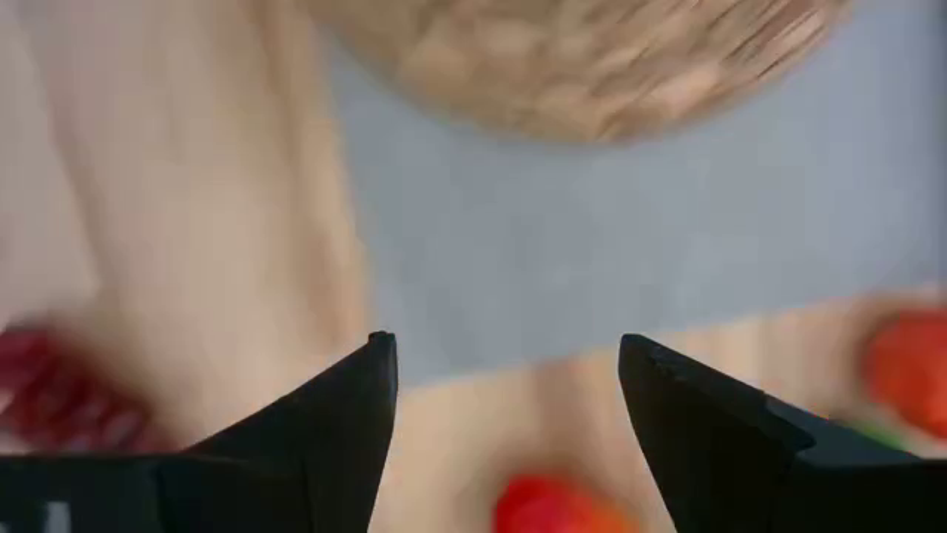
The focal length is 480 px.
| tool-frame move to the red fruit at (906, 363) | 0.235 m to the right; 0.088 m down; 0.137 m forward |
